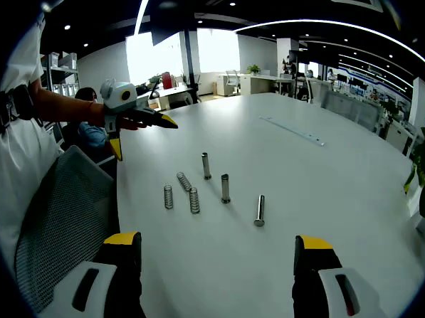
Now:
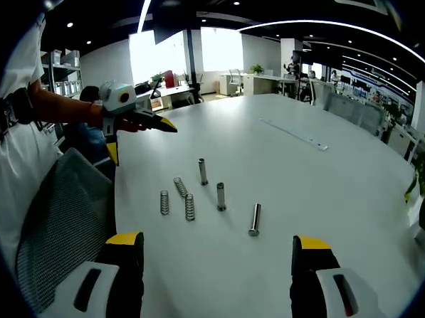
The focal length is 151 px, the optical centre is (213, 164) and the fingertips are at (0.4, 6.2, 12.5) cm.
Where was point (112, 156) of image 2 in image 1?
[116, 152]
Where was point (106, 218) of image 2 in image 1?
[108, 216]
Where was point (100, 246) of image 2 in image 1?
[100, 244]
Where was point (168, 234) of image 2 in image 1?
[172, 228]
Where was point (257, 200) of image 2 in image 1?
[261, 192]
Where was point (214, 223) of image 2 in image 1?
[218, 215]
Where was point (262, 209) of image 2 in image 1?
[266, 200]
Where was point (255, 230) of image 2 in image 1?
[260, 220]
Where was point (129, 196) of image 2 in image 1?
[131, 194]
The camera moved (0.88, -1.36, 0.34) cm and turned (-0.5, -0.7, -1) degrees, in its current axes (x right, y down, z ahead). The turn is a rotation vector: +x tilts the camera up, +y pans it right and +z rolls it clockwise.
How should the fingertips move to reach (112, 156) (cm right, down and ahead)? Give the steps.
In image 1: (116, 152)
Lens distortion: too large to triangulate
Estimated depth: about 23.2 cm
Right of the camera: about -18.4 cm
Down from the camera: about -1.5 cm
Offset = (right, down, depth) - fingertips = (-18.4, -1.5, 23.2) - (0.4, 6.2, 12.5) = (-18.8, -7.7, 10.7) cm
Between the fingers? no
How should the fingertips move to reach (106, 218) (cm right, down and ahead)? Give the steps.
In image 1: (108, 216)
Lens distortion: too large to triangulate
Estimated depth: about 24.8 cm
Right of the camera: about -22.8 cm
Down from the camera: about 11.4 cm
Offset = (right, down, depth) - fingertips = (-22.8, 11.4, 24.8) - (0.4, 6.2, 12.5) = (-23.2, 5.2, 12.3) cm
Between the fingers? no
